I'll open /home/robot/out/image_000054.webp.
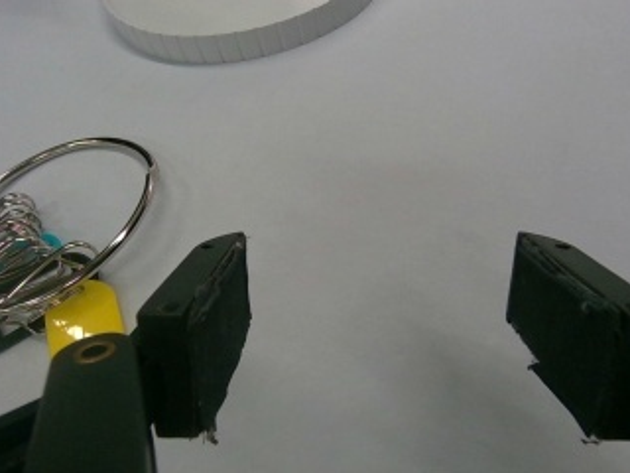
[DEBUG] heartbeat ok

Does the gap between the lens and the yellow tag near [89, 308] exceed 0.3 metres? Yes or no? No
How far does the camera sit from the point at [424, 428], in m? 0.120 metres
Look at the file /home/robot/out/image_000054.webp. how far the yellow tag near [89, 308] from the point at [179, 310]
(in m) 0.098 metres
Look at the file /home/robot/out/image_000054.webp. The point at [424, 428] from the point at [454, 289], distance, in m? 0.045 metres
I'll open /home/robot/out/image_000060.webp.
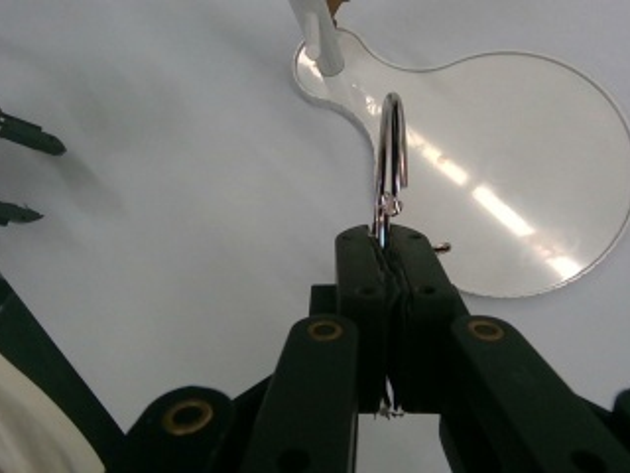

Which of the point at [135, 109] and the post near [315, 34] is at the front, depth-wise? The post near [315, 34]
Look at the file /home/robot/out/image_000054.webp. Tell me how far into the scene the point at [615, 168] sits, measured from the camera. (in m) 0.155 metres
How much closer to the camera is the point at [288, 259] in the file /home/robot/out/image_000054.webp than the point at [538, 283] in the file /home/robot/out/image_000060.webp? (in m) 0.112 metres
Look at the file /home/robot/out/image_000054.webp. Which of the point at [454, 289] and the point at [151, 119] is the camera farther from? The point at [151, 119]
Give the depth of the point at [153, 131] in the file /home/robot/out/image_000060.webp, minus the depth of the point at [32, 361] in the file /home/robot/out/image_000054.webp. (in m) 0.209 metres
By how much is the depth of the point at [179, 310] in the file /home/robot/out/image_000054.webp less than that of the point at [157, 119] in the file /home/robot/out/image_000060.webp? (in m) 0.292 metres
